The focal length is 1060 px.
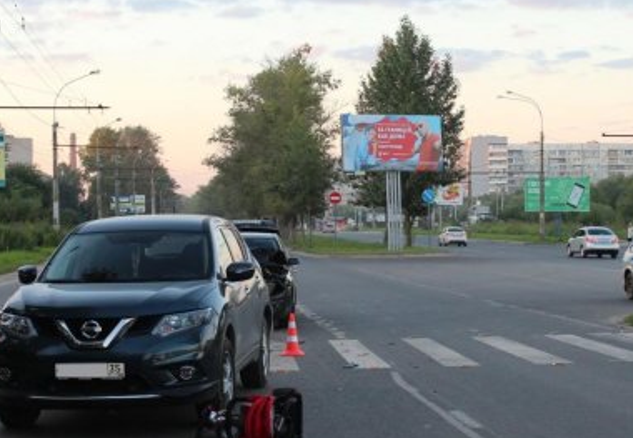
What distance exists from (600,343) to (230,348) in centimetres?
787

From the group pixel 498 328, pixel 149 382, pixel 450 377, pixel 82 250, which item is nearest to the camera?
pixel 149 382

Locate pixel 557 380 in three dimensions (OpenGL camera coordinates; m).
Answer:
(2.56, -1.72, -11.40)

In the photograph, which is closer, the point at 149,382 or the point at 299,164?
the point at 149,382

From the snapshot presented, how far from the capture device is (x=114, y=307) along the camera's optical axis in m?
7.75

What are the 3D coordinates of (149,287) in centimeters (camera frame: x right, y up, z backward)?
(-133, -54, -834)

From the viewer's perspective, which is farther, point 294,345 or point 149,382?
point 294,345

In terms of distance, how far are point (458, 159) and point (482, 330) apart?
53.3 metres

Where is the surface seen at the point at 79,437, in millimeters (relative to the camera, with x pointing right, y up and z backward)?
(-1841, -1693, -8131)

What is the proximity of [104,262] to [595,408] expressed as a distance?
15.0ft

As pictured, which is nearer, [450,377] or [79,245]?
[79,245]

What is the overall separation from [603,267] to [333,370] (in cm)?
3182

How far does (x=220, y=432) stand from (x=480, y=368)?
16.9 ft

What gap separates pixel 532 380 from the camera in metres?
11.4

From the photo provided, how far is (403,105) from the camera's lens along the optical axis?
6485cm

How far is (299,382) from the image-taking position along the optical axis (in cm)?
1125

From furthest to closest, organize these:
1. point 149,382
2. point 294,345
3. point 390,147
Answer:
point 390,147, point 294,345, point 149,382

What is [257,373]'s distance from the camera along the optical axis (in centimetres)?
1059

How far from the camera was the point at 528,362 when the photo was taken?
12972mm

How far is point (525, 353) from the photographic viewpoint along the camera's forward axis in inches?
544

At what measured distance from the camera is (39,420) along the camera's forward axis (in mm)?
8860

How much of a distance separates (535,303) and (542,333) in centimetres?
648

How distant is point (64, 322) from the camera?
7716 millimetres
